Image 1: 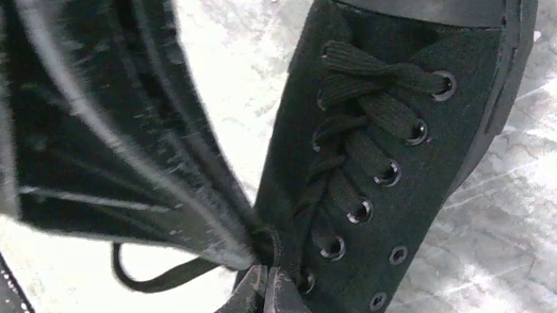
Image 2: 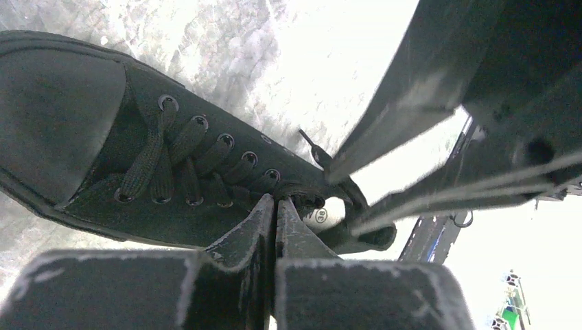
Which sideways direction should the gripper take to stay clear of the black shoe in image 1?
left
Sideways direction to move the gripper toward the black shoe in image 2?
left
